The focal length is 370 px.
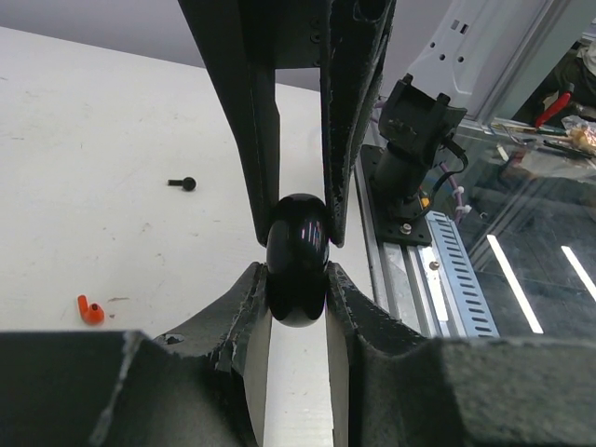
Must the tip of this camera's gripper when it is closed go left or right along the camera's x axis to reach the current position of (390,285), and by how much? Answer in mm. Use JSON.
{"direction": "right", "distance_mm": 98}

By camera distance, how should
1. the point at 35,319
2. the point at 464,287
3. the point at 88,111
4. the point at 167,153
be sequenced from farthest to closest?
1. the point at 88,111
2. the point at 167,153
3. the point at 464,287
4. the point at 35,319

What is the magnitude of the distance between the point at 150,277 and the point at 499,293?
374mm

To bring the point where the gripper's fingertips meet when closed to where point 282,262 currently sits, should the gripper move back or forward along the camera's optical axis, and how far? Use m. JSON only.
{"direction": "back", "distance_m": 0.029}

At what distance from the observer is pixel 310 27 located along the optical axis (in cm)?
13.5

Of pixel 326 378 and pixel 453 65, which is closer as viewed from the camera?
pixel 326 378

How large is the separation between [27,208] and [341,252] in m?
0.321

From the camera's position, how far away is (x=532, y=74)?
2.255ft

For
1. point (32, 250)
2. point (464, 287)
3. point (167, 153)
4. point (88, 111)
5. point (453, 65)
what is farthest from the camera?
point (88, 111)

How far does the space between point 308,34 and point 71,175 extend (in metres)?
0.364

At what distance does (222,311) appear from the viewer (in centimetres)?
9.3

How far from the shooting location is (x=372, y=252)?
417mm

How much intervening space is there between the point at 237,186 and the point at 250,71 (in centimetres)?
34.1

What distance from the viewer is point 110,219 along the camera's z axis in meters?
0.367

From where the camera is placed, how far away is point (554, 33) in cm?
62.9

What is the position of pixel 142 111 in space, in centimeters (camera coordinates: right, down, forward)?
(-22.1, -16.5, 51.6)

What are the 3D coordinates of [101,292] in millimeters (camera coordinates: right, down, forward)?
(-168, 56, 309)

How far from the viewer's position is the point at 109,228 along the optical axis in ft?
1.177

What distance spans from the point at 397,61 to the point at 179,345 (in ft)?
2.409

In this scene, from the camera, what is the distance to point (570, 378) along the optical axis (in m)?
0.031

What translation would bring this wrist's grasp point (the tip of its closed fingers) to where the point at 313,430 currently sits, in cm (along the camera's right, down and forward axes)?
(1.1, 13.3, 11.9)

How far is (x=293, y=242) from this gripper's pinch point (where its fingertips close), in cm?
3.1

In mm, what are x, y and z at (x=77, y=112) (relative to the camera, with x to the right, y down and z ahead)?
(-294, -153, 482)

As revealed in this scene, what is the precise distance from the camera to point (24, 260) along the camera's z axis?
0.315m

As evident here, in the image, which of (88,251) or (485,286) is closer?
(88,251)

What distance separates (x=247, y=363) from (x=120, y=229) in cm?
32.4

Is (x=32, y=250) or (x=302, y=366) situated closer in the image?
(x=302, y=366)
